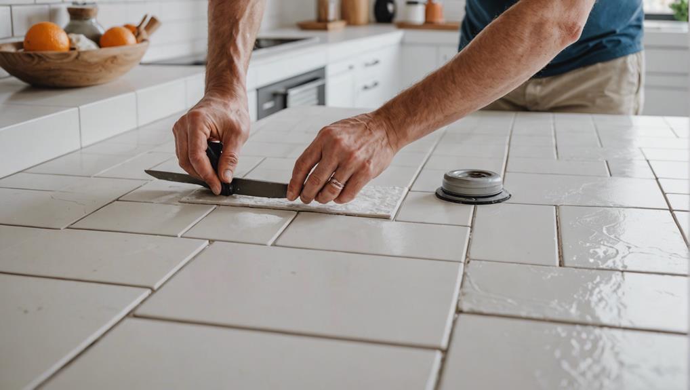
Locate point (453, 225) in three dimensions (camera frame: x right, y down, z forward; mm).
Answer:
(159, 45, 1030)

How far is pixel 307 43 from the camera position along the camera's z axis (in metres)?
3.47

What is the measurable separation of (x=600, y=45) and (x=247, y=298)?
180 centimetres

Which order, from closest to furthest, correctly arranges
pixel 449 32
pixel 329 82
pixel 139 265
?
pixel 139 265 → pixel 329 82 → pixel 449 32

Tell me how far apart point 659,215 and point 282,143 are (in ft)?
2.73

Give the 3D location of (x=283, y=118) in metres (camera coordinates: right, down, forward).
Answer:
(-0.16, -0.21, 1.89)

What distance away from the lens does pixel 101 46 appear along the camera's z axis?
207cm

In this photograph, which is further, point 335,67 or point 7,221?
point 335,67

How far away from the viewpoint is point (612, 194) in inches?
47.6

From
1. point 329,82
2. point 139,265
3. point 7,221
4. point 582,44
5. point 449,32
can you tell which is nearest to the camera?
point 139,265

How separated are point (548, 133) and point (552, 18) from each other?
2.16 ft

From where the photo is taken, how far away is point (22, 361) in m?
0.64

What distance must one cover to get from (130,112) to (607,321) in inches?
54.9

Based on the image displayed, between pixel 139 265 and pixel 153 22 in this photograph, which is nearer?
pixel 139 265

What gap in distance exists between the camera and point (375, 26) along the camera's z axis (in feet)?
16.4

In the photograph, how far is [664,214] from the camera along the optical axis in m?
1.09

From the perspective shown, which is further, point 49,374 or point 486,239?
point 486,239

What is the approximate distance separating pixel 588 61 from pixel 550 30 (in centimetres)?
120

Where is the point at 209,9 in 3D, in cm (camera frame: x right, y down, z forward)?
(-32, -44, 166)

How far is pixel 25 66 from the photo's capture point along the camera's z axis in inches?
71.1

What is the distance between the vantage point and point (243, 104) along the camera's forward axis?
1.41 m

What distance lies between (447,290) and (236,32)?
3.14ft

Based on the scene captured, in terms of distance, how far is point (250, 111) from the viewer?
267 cm
